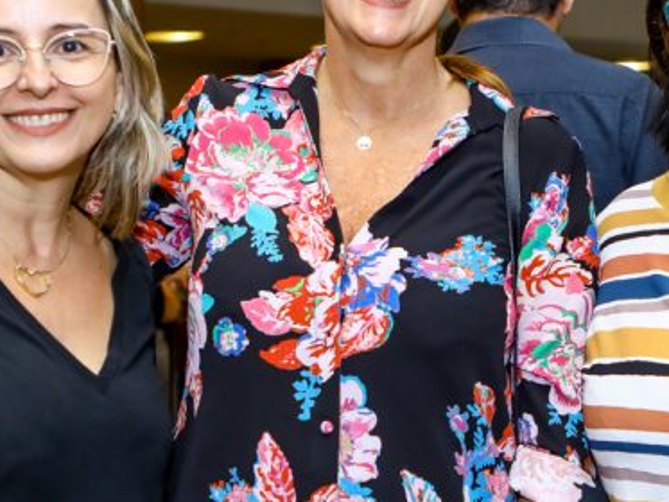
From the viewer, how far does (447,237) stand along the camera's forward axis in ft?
5.11

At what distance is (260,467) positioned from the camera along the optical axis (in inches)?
60.2

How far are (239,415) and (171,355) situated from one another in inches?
228

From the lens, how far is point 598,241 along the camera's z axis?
1.67 m

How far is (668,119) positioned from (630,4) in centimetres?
1132

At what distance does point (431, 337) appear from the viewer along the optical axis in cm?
151

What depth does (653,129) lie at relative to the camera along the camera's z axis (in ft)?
5.87

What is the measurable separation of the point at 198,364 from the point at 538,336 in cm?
40

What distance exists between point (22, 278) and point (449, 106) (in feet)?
1.83

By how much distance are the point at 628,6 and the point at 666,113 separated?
1130 cm

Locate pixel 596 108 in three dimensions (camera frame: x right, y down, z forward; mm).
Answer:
(485, -263, 2489)

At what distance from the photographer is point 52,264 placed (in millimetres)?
1650

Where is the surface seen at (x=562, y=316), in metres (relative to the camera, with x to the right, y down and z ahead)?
(0.27, 0.08, 1.56)

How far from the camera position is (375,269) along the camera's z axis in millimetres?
1535

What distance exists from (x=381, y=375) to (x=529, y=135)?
362 millimetres

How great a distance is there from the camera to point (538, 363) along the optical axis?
1558 mm

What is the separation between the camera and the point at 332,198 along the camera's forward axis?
1619mm

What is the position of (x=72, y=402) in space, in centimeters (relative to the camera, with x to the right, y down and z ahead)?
(-29, 17, 152)
